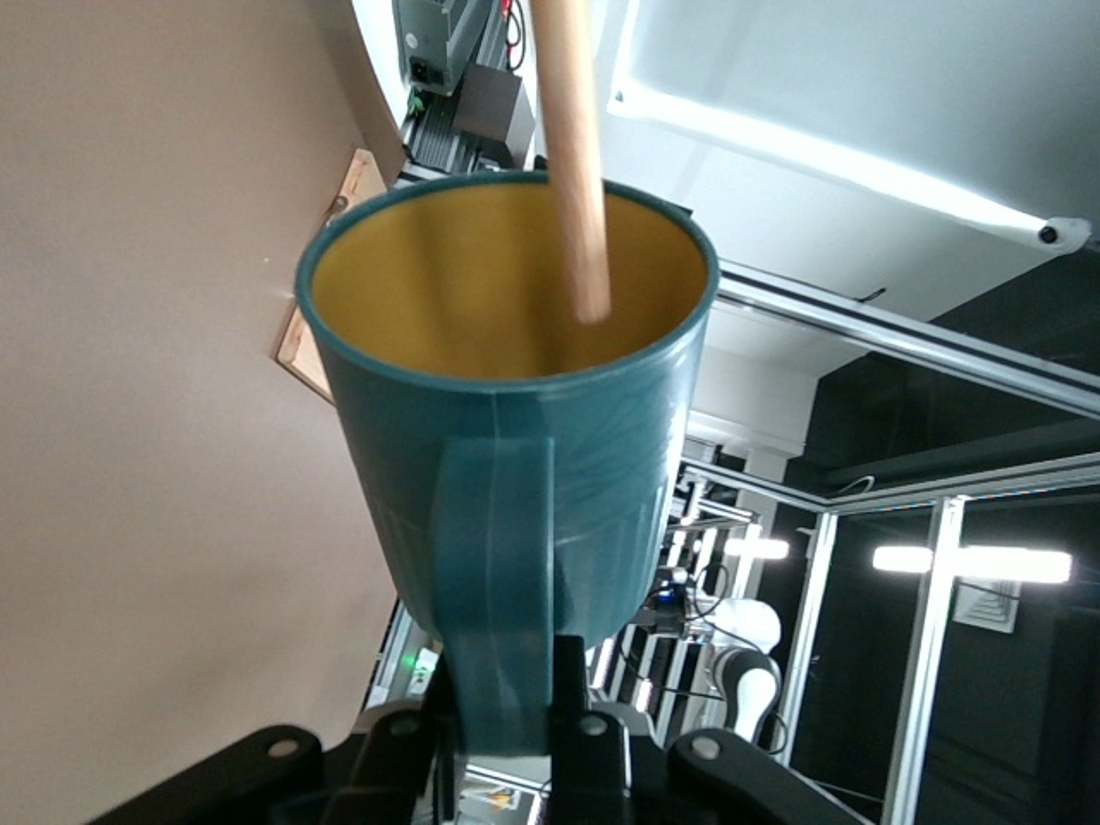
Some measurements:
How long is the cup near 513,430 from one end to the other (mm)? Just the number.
111

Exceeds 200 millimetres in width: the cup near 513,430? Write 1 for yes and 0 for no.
0

